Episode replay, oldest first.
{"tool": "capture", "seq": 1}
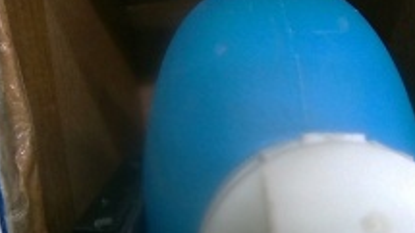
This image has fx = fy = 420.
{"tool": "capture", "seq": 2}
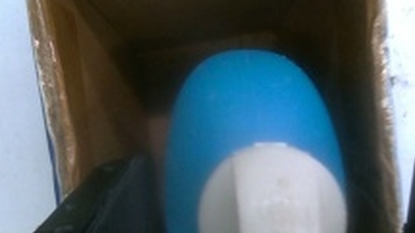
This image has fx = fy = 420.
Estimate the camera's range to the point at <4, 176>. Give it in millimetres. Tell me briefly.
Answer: 292 mm.
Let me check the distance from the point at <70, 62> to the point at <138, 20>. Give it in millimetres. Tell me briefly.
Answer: 72 mm or so.
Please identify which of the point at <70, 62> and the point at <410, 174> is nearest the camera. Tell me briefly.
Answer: The point at <70, 62> is in front.
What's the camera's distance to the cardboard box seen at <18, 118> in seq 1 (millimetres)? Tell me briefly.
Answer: It's roughly 75 mm from the lens.
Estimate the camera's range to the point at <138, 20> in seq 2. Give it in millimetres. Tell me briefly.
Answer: It's 200 mm away.
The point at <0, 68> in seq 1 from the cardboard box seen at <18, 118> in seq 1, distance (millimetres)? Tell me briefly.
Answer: roughly 9 mm
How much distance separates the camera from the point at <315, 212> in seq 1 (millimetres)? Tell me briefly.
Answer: 55 mm from the camera.
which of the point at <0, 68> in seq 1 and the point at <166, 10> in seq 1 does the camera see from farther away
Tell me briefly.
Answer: I'd go with the point at <166, 10> in seq 1.
